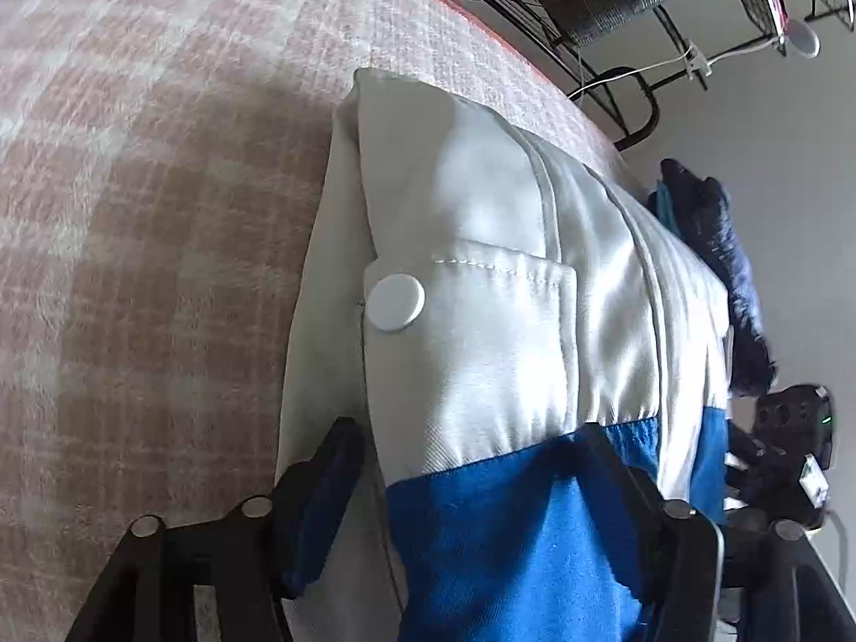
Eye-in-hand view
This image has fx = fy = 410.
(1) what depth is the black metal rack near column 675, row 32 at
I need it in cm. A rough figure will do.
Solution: Around 71 cm.
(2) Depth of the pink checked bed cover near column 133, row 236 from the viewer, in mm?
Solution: It's roughly 89 mm from the lens.
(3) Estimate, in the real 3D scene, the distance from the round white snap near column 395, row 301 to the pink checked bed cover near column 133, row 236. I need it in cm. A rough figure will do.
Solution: It comes to 9 cm.
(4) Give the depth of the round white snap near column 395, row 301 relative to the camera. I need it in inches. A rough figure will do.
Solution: Approximately 4 in.
